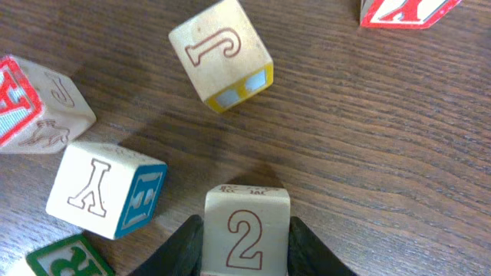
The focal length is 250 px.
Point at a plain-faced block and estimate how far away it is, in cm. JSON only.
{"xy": [224, 56], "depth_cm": 9.5}
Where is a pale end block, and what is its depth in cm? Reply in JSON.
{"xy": [246, 209], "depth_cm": 8.8}
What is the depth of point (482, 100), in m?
0.11
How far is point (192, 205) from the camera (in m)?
0.12
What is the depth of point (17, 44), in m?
0.14
